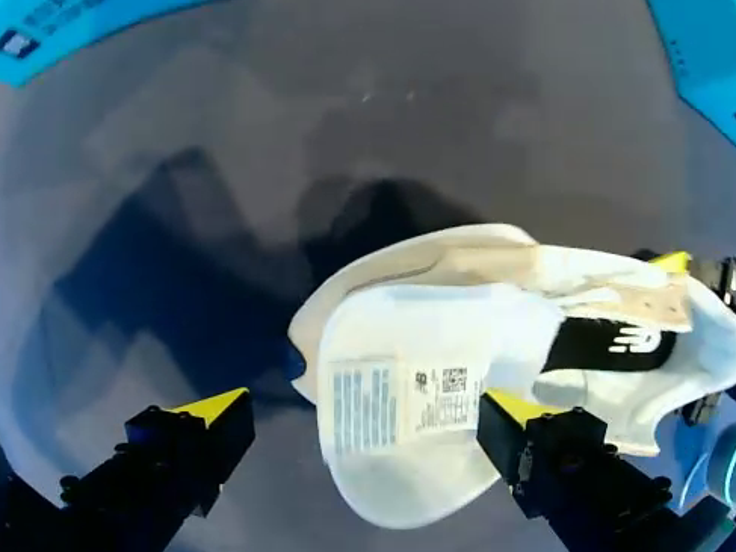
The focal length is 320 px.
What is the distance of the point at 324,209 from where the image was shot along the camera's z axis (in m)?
0.182

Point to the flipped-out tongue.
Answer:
(401, 419)

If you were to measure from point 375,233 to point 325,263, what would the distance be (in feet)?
0.111

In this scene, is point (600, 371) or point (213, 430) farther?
point (600, 371)

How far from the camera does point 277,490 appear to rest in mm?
207

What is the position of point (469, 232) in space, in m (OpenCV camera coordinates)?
(0.055, -0.024, 0.165)

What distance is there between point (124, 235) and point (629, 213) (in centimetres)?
38.0

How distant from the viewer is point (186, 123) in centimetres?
17.1

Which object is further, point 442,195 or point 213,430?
point 442,195

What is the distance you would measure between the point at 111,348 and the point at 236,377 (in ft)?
0.389

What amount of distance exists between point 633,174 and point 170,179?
1.133ft

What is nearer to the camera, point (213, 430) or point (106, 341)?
point (213, 430)

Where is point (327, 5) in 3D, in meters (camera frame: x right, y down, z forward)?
(-0.028, -0.187, 0.161)

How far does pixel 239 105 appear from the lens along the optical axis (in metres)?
0.171

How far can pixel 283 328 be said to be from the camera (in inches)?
7.49

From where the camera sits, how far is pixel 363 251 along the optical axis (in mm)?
185

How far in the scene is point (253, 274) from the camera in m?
0.186

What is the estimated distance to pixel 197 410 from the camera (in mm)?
80
